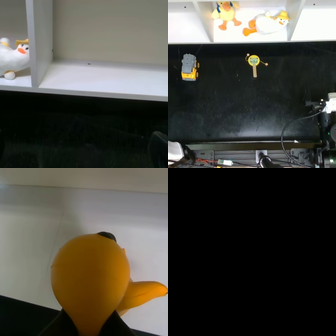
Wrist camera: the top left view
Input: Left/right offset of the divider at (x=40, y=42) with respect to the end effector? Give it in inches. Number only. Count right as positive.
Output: -3.1
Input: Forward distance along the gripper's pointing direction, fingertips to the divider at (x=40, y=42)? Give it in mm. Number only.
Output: 238
